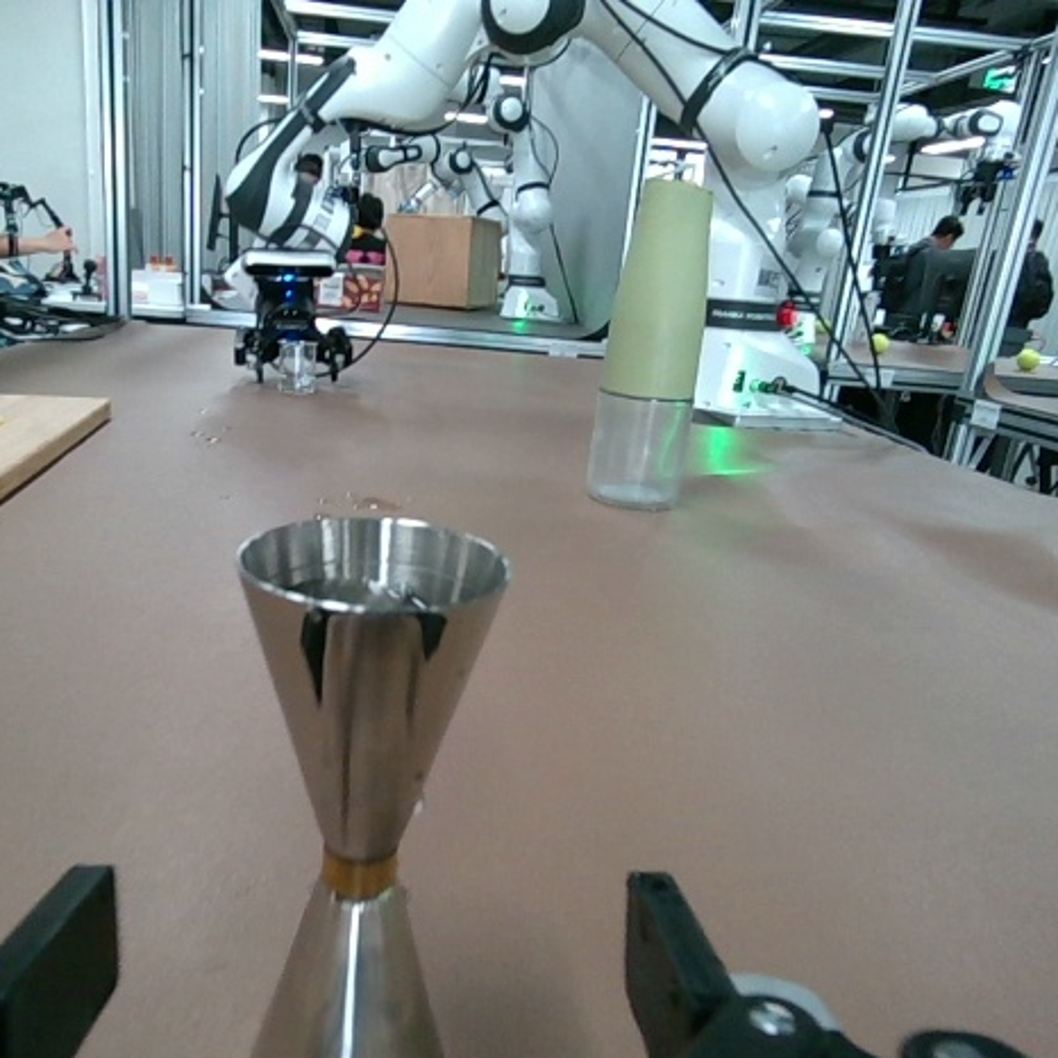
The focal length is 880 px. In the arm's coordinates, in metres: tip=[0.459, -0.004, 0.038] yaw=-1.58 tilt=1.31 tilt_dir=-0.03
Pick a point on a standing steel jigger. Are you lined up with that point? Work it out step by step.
Standing steel jigger: pixel (366, 784)
Going straight down, the gripper lands at: (375, 886)
Offset right in the picture ≈ -0.002 m
Offset up in the picture ≈ 0.001 m
Picture right, in the arm's axes = (cos(yaw), sin(yaw)) = (cos(-1.58), sin(-1.58)) = (-0.009, -1.000)
Picture up, in the arm's axes = (-sin(yaw), cos(yaw)) = (1.000, -0.009)
Move = offset right × picture right + offset up × picture up = -0.002 × (-0.009, -1.000) + 0.001 × (1.000, -0.009) = (0.001, 0.002) m
New position = tip + move = (0.459, -0.004) + (0.001, 0.002) = (0.460, -0.002) m
Distance to move = √(0.001² + 0.002²) = 0.002 m
Lined up (within 0.02 m)? 0.002 < 0.02, so yes
